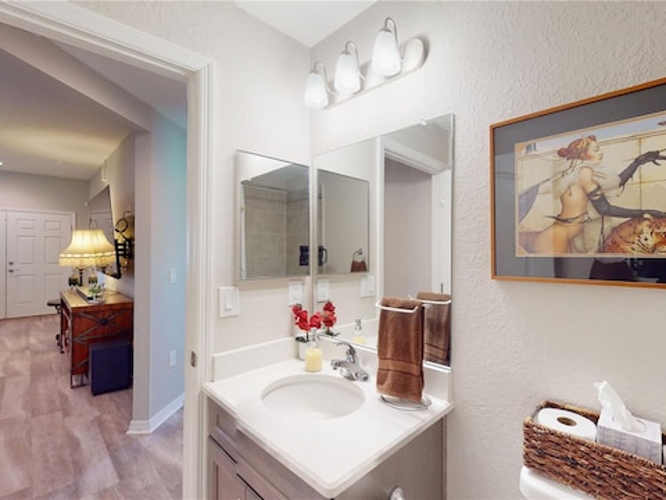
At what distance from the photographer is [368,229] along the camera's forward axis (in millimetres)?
1483

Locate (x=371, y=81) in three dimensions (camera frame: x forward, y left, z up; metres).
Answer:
(1.43, -0.18, 0.74)

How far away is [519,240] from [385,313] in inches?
21.4

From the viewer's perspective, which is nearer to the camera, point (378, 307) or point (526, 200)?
point (526, 200)

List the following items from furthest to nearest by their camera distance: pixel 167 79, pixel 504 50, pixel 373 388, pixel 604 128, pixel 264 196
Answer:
pixel 167 79, pixel 264 196, pixel 373 388, pixel 504 50, pixel 604 128

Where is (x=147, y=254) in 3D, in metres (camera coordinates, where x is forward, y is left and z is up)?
(2.77, 1.45, -0.04)

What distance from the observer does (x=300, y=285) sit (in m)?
1.71

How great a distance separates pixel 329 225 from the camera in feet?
5.49

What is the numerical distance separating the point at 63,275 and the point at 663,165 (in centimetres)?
833

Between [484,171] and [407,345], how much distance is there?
0.66m

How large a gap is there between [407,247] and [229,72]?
3.51 ft

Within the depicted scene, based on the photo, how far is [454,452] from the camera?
1.12 metres

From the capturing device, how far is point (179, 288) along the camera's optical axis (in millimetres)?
3074

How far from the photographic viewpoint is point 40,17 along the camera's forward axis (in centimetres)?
108

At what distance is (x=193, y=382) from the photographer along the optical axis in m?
1.39

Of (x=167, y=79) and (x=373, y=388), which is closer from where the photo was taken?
(x=373, y=388)

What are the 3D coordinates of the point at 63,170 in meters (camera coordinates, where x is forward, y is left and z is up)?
(5.69, 4.26, 1.28)

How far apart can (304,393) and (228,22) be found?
5.35 ft

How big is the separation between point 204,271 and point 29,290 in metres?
6.98

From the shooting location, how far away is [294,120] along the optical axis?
66.3 inches

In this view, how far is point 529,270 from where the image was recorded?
939 millimetres

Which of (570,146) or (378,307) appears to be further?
(378,307)

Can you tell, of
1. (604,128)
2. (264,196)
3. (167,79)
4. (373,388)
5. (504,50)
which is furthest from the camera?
(167,79)
